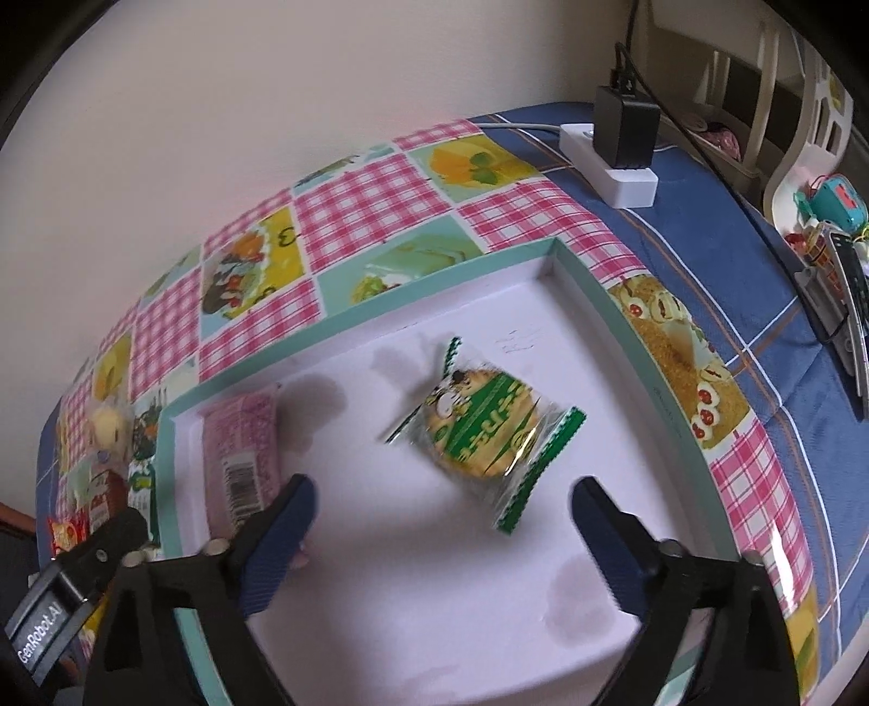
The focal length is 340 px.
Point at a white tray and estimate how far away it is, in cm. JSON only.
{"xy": [414, 604], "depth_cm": 13.1}
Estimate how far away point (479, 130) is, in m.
0.290
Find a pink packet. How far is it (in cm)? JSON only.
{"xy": [239, 437], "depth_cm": 14.6}
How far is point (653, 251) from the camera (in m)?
0.191
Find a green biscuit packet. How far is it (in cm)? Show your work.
Pixel: (484, 425)
Endpoints: (427, 397), (542, 472)
Span in the image = sqrt((542 - 427)^2 + (472 - 397)^2) = 137 px
True span: about 6.0 cm
Depth = focal length * true span / span in the image = 340 * 6.0 / 137 = 14.9 cm
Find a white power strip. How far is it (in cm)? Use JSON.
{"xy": [619, 187], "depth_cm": 19.8}
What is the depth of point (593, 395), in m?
0.157
